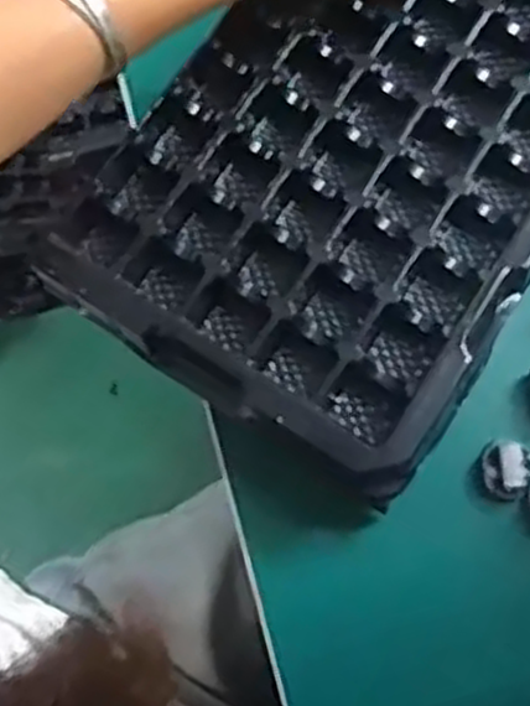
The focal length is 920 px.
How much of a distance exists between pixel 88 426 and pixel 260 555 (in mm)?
797

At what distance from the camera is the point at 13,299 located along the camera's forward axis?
4.073 ft

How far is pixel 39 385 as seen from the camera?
1245 millimetres

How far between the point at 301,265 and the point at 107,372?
0.841 m

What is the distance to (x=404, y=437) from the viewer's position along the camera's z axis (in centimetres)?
40.6

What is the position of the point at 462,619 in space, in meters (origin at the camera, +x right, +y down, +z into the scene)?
(0.098, 0.130, 0.463)

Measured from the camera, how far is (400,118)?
1.470 feet

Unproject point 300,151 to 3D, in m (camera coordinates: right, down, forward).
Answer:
(0.018, -0.100, 0.449)

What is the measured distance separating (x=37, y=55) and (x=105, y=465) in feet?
3.034

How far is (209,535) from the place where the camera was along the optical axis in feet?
1.843

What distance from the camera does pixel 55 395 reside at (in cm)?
124.1

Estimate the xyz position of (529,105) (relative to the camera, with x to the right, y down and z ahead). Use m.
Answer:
(0.133, -0.124, 0.443)

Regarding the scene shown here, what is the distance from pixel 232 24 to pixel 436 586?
304 mm

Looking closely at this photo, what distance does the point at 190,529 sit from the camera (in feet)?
1.858

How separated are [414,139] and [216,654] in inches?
12.02

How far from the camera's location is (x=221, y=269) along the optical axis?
1.435 feet

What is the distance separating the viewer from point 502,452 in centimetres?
44.8
